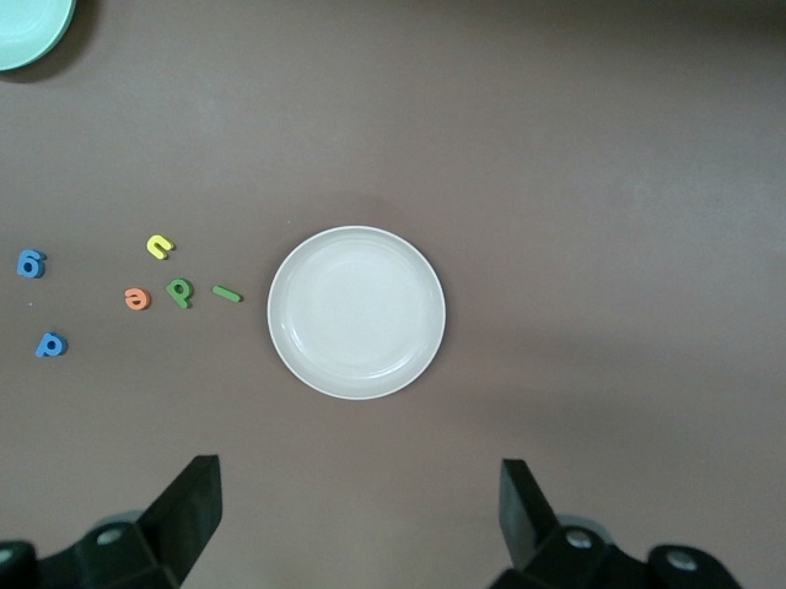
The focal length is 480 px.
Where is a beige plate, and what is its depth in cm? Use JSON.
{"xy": [355, 313], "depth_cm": 55.1}
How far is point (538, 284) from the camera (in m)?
0.545
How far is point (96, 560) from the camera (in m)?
0.098
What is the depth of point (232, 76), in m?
0.516
